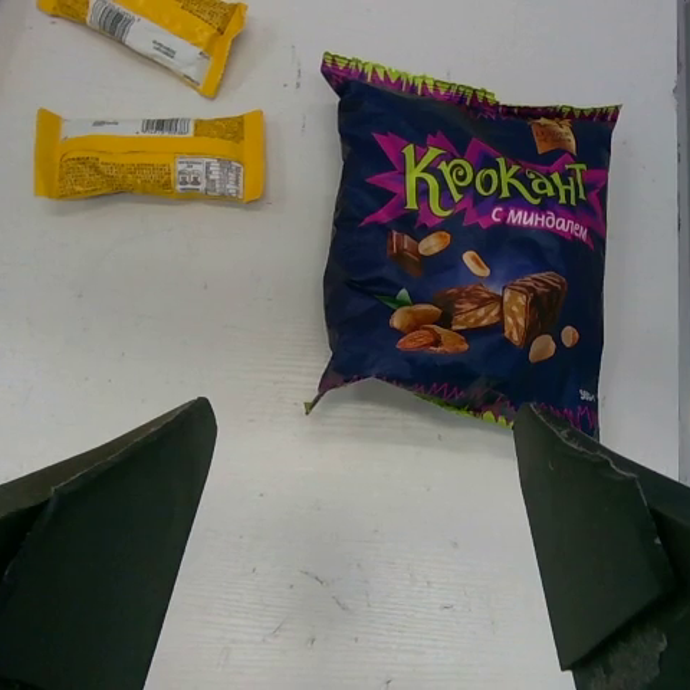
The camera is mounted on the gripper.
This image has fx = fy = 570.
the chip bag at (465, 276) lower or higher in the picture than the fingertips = Higher.
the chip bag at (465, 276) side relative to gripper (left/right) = Right.
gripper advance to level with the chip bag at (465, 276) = 0.15 metres.
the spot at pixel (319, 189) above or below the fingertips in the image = Above.
